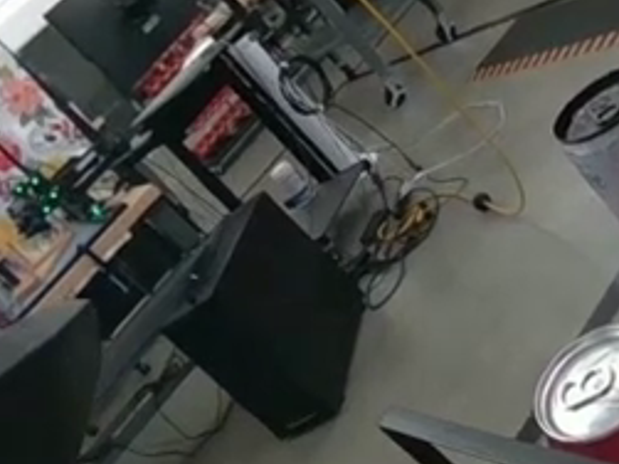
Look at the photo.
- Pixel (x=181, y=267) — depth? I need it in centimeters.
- Roughly 278.0 cm
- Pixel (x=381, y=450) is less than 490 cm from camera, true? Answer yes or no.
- Yes
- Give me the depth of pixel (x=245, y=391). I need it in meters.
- Roughly 2.522 m
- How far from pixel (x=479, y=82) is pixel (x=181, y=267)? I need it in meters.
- Roughly 1.711 m
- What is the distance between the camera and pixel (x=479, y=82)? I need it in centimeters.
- Roughly 365.1 cm
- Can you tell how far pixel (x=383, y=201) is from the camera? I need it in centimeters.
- Roughly 341.6 cm
